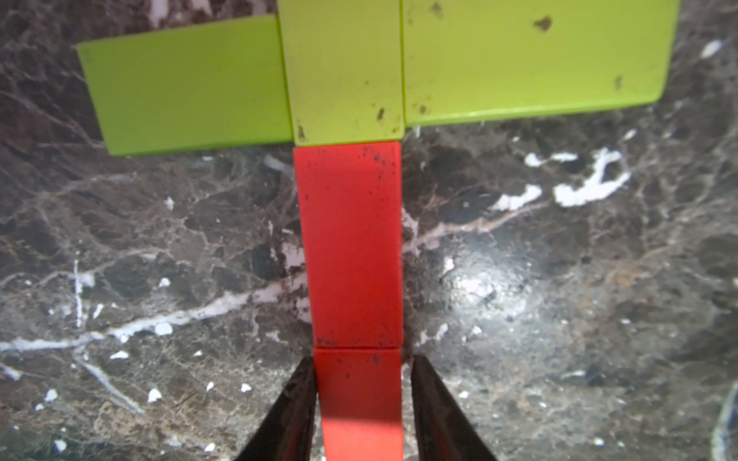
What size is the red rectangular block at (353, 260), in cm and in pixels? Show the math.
Physical size ≈ 5.9 cm
Endpoints: (346, 145), (359, 347)
Size in pixels = √((359 − 346)² + (347 − 145)²) = 202 px
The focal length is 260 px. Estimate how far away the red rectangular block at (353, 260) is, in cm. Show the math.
Distance = focal length × physical size ÷ size in pixels = 260 × 5.9 ÷ 202 = 7.6 cm
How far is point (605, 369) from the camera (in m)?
0.10
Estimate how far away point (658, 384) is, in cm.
9.5
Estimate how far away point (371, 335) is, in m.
0.08
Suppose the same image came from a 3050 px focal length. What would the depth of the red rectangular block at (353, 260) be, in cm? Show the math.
Distance = focal length × physical size ÷ size in pixels = 3050 × 5.9 ÷ 202 = 89.1 cm
